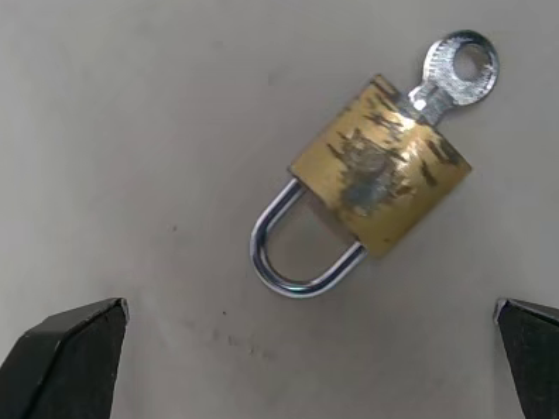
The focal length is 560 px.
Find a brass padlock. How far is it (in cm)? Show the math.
Pixel: (379, 168)
Opposite edges: (265, 281), (494, 52)
Span in the image = √((494 - 265)² + (281 - 52)²) = 324 px
True span ≈ 5.8 cm
Distance from the camera = focal length · true span / span in the image = 560 · 5.8 / 324 = 10.0 cm
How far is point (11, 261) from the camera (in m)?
0.110
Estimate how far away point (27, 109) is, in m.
0.106
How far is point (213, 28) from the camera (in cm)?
9.8
